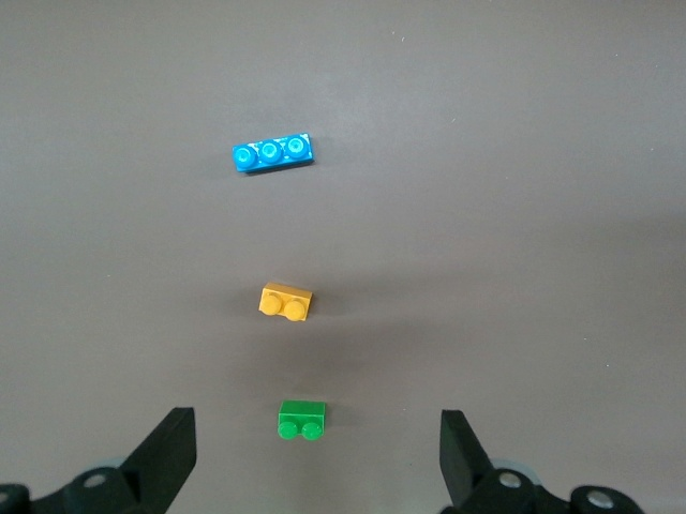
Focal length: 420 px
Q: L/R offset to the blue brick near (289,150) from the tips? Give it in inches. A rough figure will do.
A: Estimate: 2 inches to the left.
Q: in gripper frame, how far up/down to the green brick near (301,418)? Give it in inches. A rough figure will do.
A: Move 7 inches down.
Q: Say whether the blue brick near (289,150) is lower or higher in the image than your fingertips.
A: In the image, the blue brick near (289,150) appears higher than the fingertips.
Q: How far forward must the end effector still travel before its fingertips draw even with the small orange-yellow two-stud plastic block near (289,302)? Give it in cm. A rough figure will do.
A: Close to 36 centimeters.
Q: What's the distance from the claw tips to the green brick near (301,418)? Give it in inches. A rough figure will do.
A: Estimated at 17 inches.
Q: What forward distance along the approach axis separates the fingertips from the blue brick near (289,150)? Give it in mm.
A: Something like 344 millimeters.
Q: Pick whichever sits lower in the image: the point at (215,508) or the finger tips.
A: The point at (215,508) is lower in the image.
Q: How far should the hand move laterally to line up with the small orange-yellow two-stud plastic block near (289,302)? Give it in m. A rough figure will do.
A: Estimate: 0.06 meters to the left.
